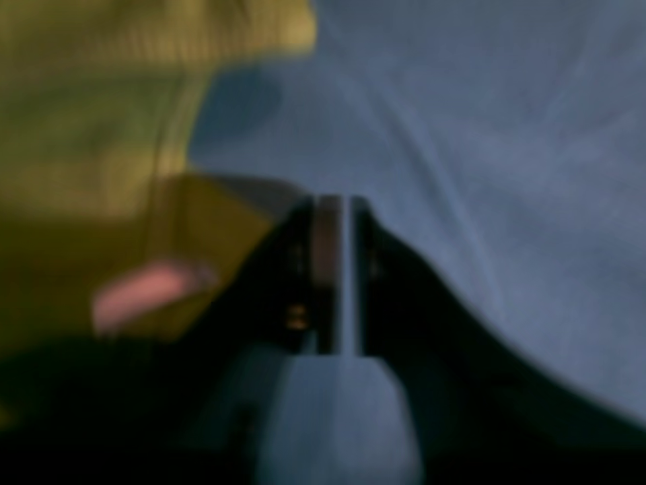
what's the real distance pixel <300, 430> to pixel <363, 131>
a. 0.11 m
b. 0.23 m
c. 0.50 m
d. 0.05 m
a
What depth would a depth sensor at the camera report for pixel <350, 129>?
a. 0.12 m
b. 0.06 m
a
Estimate how far from the lens pixel <227, 78> is.
a. 0.06 m
b. 0.03 m
c. 0.12 m
c
Work out how far pixel <229, 215> is from the camera's viewpoint.
a. 0.22 m
b. 0.79 m
c. 0.12 m
d. 0.42 m
c
Depth of pixel <300, 430> from the viewer?
a. 0.01 m
b. 0.06 m
c. 0.03 m
d. 0.14 m
d
At what distance from the camera does pixel <363, 131> appear?
a. 0.08 m
b. 0.12 m
b
